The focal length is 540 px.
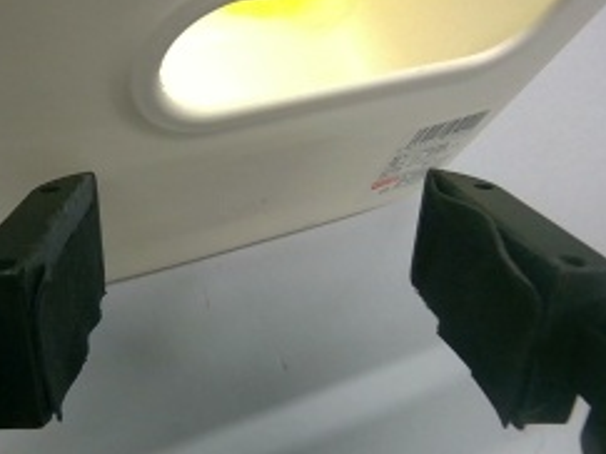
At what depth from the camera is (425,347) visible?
7.45 inches

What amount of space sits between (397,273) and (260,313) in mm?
54

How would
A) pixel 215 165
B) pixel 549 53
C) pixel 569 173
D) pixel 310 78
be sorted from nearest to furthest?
1. pixel 215 165
2. pixel 549 53
3. pixel 310 78
4. pixel 569 173

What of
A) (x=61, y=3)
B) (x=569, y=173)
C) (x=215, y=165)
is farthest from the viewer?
(x=569, y=173)

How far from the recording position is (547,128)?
263 millimetres

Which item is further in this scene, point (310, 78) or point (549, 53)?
point (310, 78)

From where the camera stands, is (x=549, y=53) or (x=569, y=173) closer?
(x=549, y=53)

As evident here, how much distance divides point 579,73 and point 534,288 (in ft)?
0.810

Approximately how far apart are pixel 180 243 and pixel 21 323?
0.286ft

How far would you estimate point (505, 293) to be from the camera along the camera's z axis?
0.288ft

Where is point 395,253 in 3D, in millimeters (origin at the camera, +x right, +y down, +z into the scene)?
(33, 10, 205)

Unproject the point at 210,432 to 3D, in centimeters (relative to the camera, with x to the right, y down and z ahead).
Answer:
(-2.7, 6.0, 15.4)

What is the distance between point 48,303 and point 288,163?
72mm

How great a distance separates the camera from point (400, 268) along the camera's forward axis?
0.663 feet

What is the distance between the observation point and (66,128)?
0.282ft

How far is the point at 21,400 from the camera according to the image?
71mm

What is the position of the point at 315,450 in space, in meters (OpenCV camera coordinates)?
(0.003, 0.066, 0.161)

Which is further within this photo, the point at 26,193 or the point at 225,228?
the point at 225,228

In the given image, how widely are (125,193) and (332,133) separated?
0.051 m

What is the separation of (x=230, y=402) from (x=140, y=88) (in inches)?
4.22

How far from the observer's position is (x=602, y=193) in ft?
0.827

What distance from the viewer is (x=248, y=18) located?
0.234 meters

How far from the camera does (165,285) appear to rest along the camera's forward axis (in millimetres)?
171
